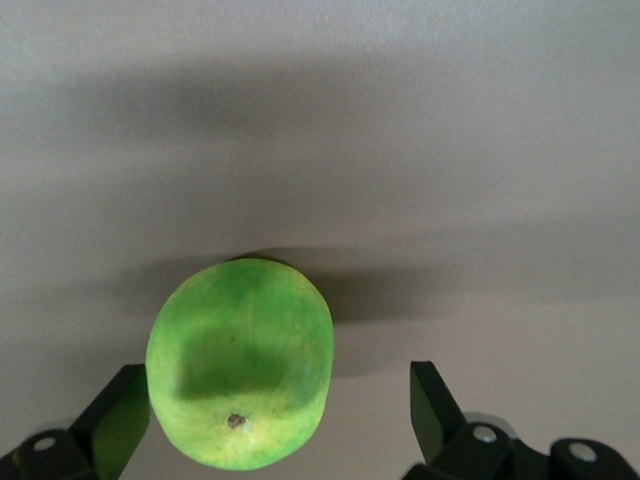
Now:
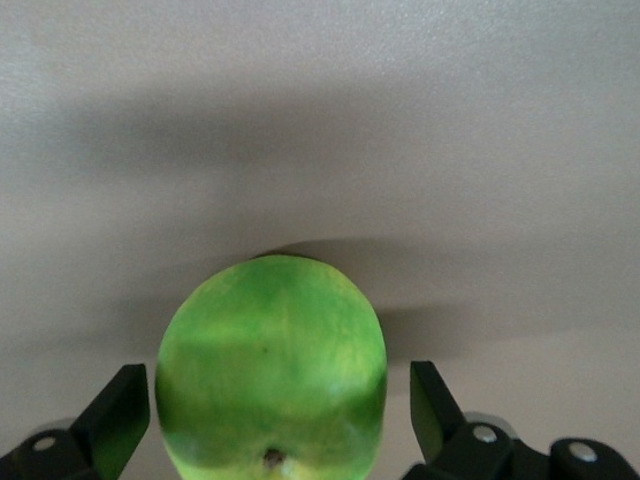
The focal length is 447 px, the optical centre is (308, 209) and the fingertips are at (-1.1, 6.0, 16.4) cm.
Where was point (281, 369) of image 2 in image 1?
[244, 353]
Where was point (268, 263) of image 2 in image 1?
[243, 265]
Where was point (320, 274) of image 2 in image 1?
[284, 278]
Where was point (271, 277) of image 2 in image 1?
[242, 280]
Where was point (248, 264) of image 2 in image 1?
[226, 265]
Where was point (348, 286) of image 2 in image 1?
[307, 287]
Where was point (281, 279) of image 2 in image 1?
[251, 281]
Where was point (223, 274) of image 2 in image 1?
[206, 273]
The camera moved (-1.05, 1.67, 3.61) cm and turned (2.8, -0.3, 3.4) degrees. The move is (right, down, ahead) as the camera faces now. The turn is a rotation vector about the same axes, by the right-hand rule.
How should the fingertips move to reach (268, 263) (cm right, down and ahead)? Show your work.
Match in image 1: (243, 265)
Lens distortion: small
Corrected for the turn = (243, 265) rotated by (-2.8, 0.3, -3.4) degrees = (249, 291)
Parallax in y = 291 - 263 = 28 px
Pixels from centre = 291 - 209 = 82 px
Depth = (focal length · move down - pixels from centre · move ahead) / parallax = (447 · 1.67 - 82 · 3.61) / 28 = (746.49 - 296.02) / 28 = 450.47 / 28 = 16.1 cm
Right of the camera = (x - centre x) · depth / focal length = (268 - 308) · 16.1 / 447 = -1.4 cm
Down from the camera = (y - centre y) · depth / focal length = (263 - 209) · 16.1 / 447 = 1.9 cm
Offset = (right, down, depth) - fingertips = (-1.4, 1.9, 16.1) - (-1.1, 6.0, 16.4) = (-0.3, -4.1, -0.3) cm
Is that point where the fingertips would close? no
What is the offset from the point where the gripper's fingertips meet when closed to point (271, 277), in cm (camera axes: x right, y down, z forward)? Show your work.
Match in image 1: (242, 280)
Lens distortion: small
Corrected for the turn = (242, 280) rotated by (-2.8, 0.3, -3.4) degrees = (249, 306)
Parallax in y = 306 - 277 = 29 px
Pixels from centre = 306 - 209 = 97 px
Depth = (focal length · move down - pixels from centre · move ahead) / parallax = (447 · 1.67 - 97 · 3.61) / 29 = (746.49 - 350.17) / 29 = 396.32 / 29 = 13.7 cm
Right of the camera = (x - centre x) · depth / focal length = (271 - 308) · 13.7 / 447 = -1.1 cm
Down from the camera = (y - centre y) · depth / focal length = (277 - 209) · 13.7 / 447 = 2.1 cm
Offset = (right, down, depth) - fingertips = (-1.1, 2.1, 13.7) - (-1.1, 6.0, 16.4) = (0.0, -3.9, -2.7) cm
Is that point where the fingertips would close? no
